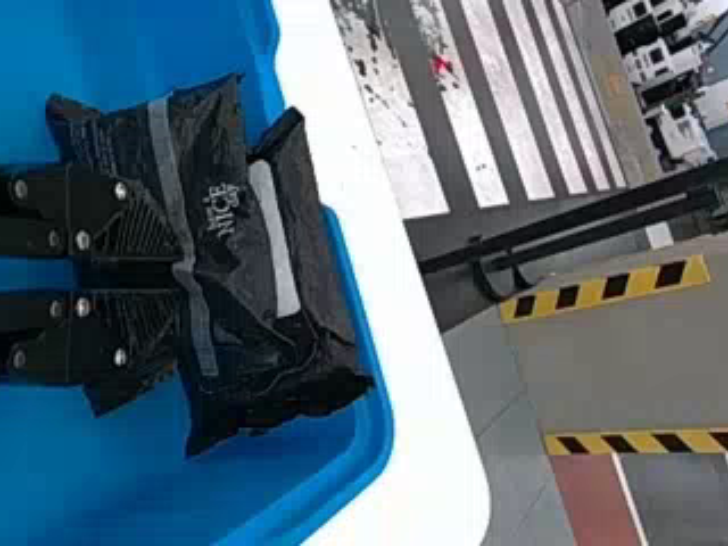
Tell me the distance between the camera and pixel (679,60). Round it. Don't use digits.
six hundred ninety-one centimetres
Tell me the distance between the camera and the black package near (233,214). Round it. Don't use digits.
seventeen centimetres
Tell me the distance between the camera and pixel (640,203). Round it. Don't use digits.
one hundred twenty-one centimetres
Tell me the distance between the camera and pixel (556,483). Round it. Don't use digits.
two hundred twenty-nine centimetres
